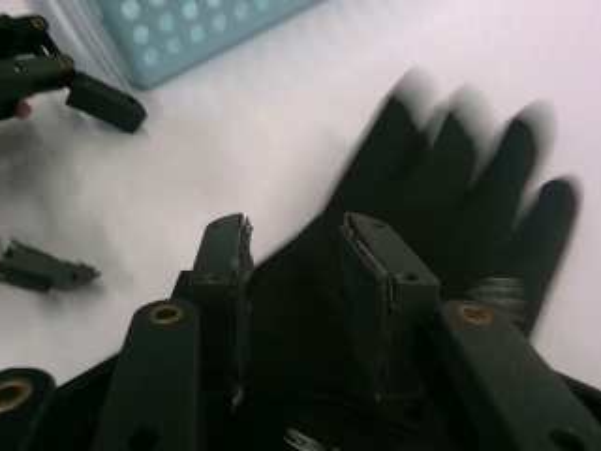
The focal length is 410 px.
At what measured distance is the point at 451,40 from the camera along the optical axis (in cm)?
25.3

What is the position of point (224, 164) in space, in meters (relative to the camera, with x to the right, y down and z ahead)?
(-0.042, -0.033, 0.221)

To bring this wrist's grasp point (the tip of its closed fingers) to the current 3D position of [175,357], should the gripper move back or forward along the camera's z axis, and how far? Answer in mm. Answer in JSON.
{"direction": "back", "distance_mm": 54}

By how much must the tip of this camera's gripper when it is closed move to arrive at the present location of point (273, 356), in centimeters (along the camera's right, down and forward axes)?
(-1.0, 5.0, 6.3)

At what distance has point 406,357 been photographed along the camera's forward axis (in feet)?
0.258

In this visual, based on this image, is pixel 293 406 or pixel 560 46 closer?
pixel 293 406

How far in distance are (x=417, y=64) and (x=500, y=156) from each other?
7.3 centimetres

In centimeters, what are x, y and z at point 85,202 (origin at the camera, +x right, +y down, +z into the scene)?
(-11.8, -1.3, 21.3)

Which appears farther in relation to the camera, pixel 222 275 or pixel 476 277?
pixel 476 277

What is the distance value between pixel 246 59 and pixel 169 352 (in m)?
0.230

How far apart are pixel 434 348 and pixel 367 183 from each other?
0.486 feet

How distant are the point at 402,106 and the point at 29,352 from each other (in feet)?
0.746

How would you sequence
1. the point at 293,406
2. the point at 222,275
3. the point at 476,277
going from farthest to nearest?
the point at 476,277 > the point at 293,406 > the point at 222,275

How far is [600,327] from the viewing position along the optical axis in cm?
18.2

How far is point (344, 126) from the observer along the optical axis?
22.8 centimetres

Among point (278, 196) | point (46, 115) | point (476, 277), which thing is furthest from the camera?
point (46, 115)

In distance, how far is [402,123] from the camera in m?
0.224

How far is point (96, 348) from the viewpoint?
18.1 cm

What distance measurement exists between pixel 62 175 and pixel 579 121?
281mm

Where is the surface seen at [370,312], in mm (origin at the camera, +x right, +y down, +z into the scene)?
(14, 18, 84)

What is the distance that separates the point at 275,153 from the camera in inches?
8.78

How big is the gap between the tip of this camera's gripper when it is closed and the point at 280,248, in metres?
0.087

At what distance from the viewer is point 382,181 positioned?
0.212 metres

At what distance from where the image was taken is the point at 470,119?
22.8 cm

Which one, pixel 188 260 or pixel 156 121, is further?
pixel 156 121

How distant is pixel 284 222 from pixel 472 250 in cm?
8.8

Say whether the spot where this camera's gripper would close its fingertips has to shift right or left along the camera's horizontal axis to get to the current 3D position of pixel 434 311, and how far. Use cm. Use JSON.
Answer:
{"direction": "right", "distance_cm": 2.6}
